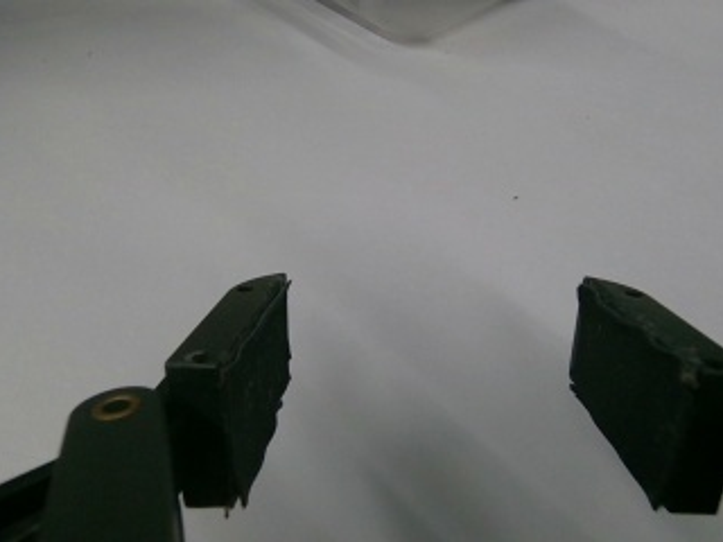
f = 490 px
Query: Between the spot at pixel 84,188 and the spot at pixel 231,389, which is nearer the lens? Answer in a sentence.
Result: The spot at pixel 231,389 is the nearer one.
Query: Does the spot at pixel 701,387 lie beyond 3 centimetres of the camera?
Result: Yep
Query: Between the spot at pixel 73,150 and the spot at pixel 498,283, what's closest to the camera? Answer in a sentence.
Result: Pretty sure it's the spot at pixel 498,283.
